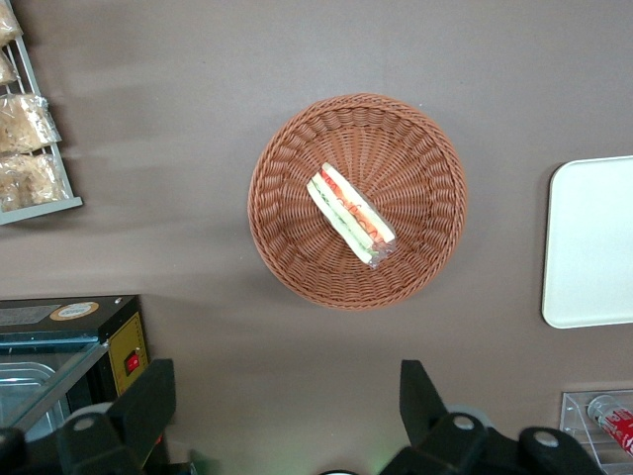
Q: Horizontal alignment with the basket near (390, 150) requires moving which way, left or right?
a. left
b. right
A: b
Q: How far away from the viewer does the basket near (390, 150) sit?
a. 192.8 centimeters
b. 53.5 centimeters
c. 101.6 centimeters
A: b
Q: Which way, up or down in its own camera frame, should the end effector shift to point directly at the basket near (390, 150)?
a. up
b. down
A: a
